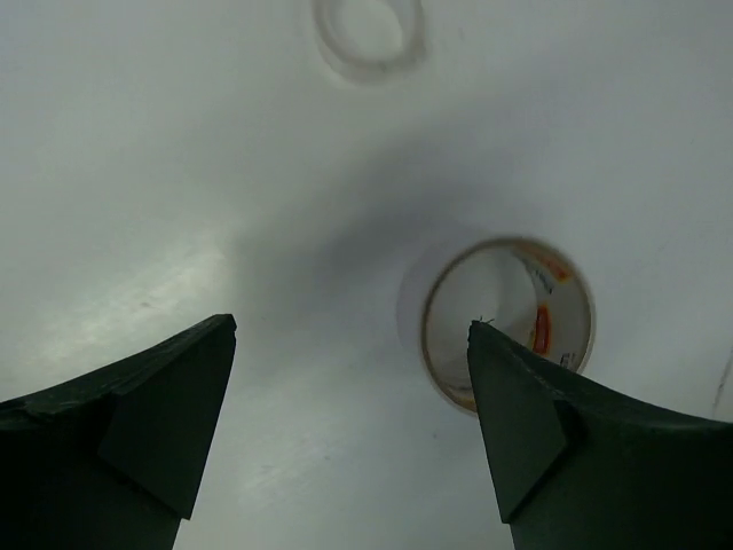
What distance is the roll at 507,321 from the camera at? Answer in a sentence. The range from the camera to the roll at 507,321 is 254 mm.
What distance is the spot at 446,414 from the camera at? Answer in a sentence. The range from the camera to the spot at 446,414 is 253 mm.
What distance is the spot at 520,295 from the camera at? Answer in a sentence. The range from the camera to the spot at 520,295 is 253 mm.
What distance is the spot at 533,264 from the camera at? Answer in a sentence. The range from the camera to the spot at 533,264 is 232 mm.
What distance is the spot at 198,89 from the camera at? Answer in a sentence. The range from the camera to the spot at 198,89 is 219 mm.
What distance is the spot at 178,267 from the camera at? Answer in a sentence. The range from the camera to the spot at 178,267 is 225 mm.
